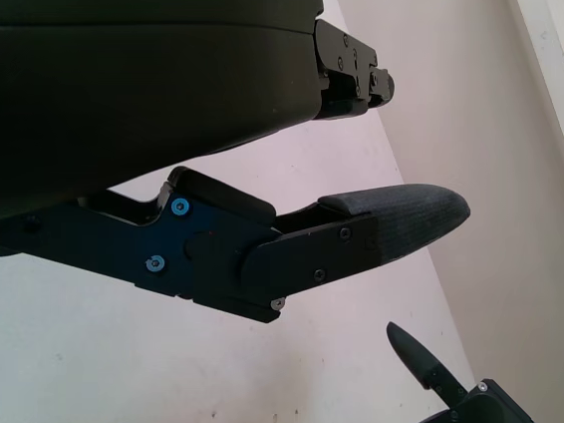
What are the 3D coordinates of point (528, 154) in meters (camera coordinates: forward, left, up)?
(0.489, -0.315, 0.073)

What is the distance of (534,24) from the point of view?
17.48 inches

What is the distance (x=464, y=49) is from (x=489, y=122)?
0.100 meters

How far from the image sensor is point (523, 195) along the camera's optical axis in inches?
19.81

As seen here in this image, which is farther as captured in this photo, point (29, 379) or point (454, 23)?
point (454, 23)

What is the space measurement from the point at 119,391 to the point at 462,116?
20.03 inches

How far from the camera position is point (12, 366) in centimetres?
15.3

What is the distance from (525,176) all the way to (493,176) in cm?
3.7

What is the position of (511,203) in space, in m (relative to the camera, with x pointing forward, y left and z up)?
(0.513, -0.307, 0.011)

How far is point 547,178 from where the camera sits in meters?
0.482

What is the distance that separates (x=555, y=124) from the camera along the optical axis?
0.462 metres

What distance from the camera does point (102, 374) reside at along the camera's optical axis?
0.180 m

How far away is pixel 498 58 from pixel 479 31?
4.2 centimetres

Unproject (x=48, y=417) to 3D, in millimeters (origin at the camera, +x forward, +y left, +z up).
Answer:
(158, 93, -82)

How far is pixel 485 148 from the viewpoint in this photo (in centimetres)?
51.3

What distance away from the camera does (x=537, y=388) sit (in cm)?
54.5

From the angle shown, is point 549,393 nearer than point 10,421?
No

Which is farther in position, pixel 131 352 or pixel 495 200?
pixel 495 200

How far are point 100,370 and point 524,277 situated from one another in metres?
0.529

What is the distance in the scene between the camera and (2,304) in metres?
0.157

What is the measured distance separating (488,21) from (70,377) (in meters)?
0.554
